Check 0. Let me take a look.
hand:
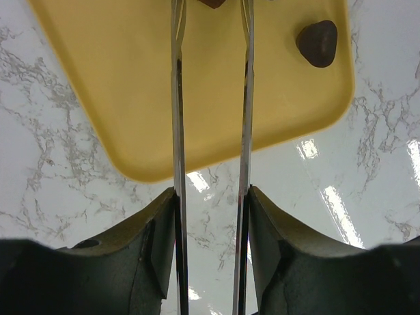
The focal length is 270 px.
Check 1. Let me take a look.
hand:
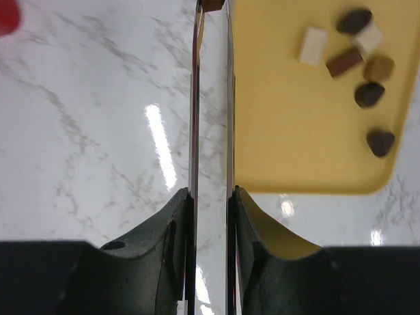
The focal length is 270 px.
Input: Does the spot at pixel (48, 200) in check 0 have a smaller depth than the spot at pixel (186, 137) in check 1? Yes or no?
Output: yes
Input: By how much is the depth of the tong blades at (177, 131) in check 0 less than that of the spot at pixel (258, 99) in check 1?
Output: 0.083 m
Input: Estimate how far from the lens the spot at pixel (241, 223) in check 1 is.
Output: 0.102 m
